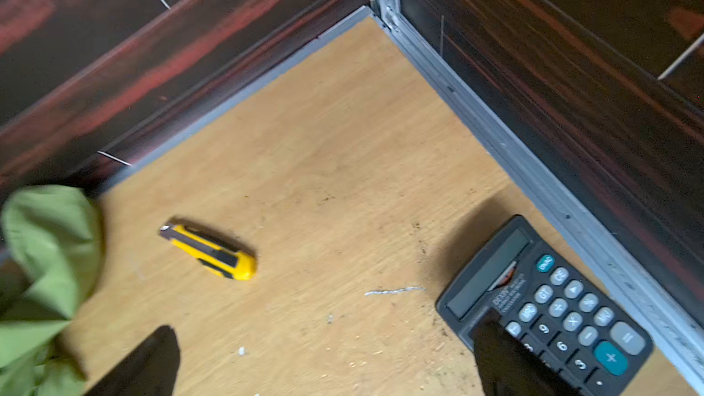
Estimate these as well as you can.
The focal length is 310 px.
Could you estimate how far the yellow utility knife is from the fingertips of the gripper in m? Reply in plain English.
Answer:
Distance from the fingertips to the yellow utility knife: 0.325 metres.
